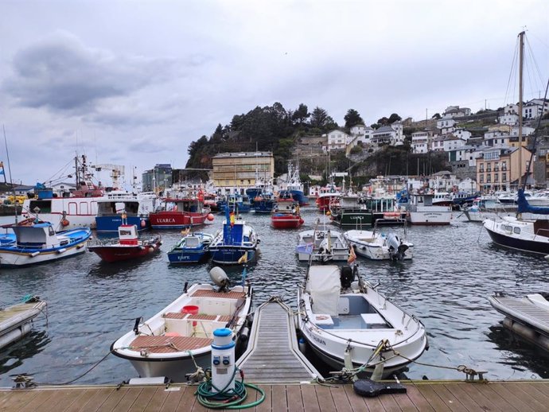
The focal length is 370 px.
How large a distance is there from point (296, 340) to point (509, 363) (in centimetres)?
595

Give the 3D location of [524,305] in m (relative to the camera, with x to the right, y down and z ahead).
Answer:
(8.19, 3.27, 12.12)

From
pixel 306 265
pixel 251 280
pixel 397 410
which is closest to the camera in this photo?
pixel 397 410

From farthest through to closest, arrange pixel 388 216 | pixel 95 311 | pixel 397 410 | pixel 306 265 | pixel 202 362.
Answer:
pixel 388 216 > pixel 306 265 > pixel 95 311 > pixel 202 362 > pixel 397 410

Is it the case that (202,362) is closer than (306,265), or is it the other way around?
(202,362)

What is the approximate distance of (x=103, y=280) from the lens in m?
20.5

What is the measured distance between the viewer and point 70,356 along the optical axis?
10.8 metres

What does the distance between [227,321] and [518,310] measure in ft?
29.8

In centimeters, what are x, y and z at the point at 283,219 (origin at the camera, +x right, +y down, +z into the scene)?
(109, 165, 4397)

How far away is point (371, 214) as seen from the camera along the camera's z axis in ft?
153

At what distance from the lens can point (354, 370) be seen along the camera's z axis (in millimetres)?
6984

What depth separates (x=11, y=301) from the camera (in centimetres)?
1677

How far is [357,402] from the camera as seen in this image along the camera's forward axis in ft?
19.3

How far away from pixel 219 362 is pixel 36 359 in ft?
26.1

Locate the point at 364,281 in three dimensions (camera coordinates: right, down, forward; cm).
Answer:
(318, 270, 1317)

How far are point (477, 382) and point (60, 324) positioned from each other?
13471mm

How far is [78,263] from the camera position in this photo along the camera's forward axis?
25109 millimetres

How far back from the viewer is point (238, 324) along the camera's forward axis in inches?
406

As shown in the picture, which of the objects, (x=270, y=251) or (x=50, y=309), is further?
(x=270, y=251)

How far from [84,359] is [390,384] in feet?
28.5

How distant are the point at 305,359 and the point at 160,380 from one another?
10.6 feet

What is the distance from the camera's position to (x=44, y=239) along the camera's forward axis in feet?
82.3

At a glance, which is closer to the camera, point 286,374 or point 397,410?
point 397,410
